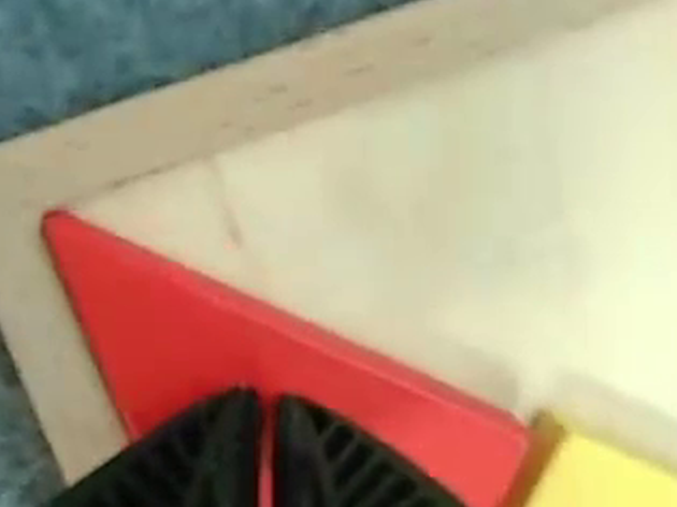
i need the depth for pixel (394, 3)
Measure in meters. 0.123
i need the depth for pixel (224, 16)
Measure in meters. 0.120
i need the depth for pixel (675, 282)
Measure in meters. 0.135
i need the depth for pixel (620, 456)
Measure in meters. 0.131
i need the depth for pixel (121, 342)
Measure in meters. 0.118
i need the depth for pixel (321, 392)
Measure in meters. 0.125
